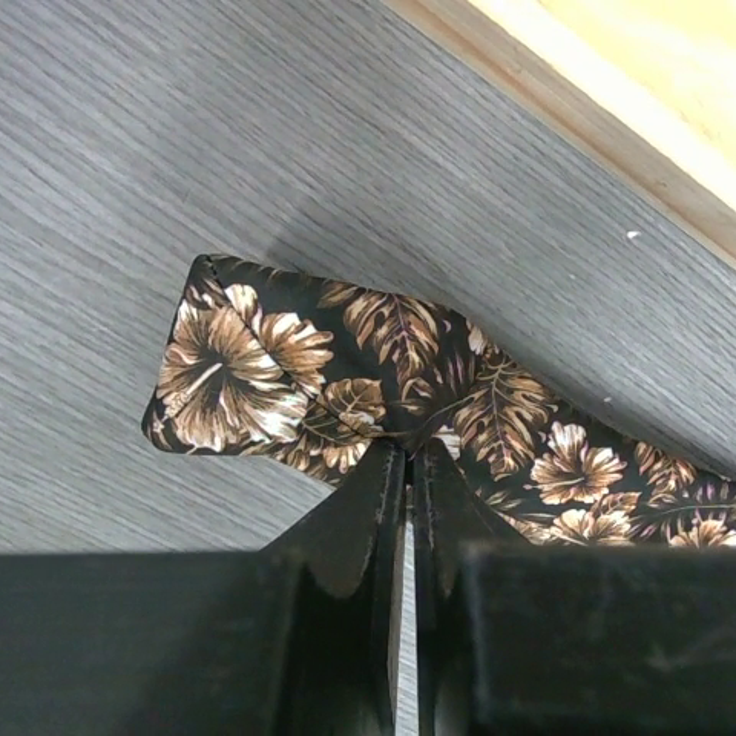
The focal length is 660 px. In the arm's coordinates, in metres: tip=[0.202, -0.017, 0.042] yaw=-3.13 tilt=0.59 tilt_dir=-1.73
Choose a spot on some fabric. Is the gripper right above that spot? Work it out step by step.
Fabric: at (315, 364)
Going straight down, the gripper lands at: (393, 404)
Error right in the image ≈ -0.019 m
Error up in the image ≈ 0.021 m
Image right, in the arm's axes = (cos(yaw), sin(yaw)) = (cos(-3.13), sin(-3.13)) = (-1.000, -0.012)
Image up, in the arm's axes = (-sin(yaw), cos(yaw)) = (0.012, -1.000)
Move = error right * image right + error up * image up = -0.019 * (-1.000, -0.012) + 0.021 * (0.012, -1.000) = (0.019, -0.021) m
Target = tip + move = (0.202, -0.017) + (0.019, -0.021) = (0.221, -0.038) m
Length of the move = sqrt(0.019^2 + (-0.021)^2) = 0.028 m
Lined up (within 0.02 m)? 0.028 >= 0.02, so no
